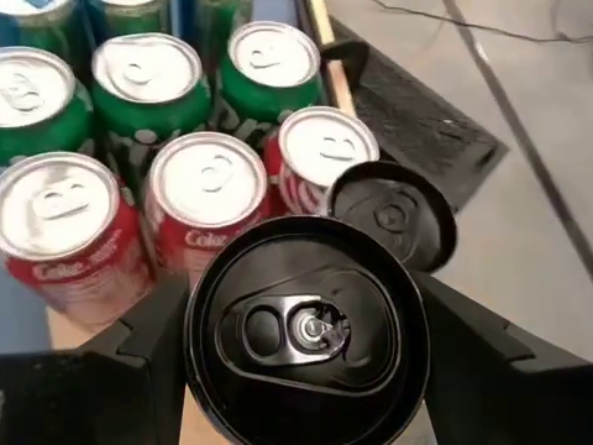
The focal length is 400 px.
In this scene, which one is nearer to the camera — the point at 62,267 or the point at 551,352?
the point at 551,352

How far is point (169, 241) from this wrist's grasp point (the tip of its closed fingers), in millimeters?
96

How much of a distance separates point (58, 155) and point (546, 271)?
1593 mm

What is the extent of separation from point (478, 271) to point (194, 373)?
1436 mm

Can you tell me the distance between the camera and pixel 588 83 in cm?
205.4

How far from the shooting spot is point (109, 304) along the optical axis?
202mm

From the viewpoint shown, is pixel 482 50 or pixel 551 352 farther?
pixel 482 50

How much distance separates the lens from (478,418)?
76 mm

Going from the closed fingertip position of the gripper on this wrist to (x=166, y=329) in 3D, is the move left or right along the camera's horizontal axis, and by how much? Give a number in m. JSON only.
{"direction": "left", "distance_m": 0.026}

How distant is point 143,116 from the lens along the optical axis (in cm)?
20.4

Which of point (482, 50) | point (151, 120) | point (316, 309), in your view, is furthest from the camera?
point (482, 50)

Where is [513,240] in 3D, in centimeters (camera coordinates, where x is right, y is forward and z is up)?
(75.6, 147.1, -6.3)

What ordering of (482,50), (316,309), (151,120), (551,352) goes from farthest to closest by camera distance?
(482,50), (151,120), (316,309), (551,352)

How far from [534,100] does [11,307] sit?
84.87 inches

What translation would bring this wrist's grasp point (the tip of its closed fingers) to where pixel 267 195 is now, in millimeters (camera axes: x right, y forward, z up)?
(-15, 83, 32)

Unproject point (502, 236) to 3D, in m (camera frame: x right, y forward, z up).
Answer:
(0.717, 1.470, -0.050)

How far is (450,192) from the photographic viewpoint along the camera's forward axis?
79.6 centimetres

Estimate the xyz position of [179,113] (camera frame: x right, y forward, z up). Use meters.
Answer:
(-0.063, 0.211, 0.059)

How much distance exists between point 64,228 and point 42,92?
0.262 feet

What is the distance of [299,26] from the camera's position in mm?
517

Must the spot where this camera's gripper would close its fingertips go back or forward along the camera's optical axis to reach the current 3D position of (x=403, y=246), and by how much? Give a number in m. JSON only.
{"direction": "forward", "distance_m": 0.042}

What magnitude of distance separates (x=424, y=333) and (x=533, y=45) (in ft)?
8.248

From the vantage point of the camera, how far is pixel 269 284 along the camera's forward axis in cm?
9.4

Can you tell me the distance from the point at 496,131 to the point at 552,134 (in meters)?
0.279

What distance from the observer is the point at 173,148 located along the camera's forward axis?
187 mm

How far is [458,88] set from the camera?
5.998 ft
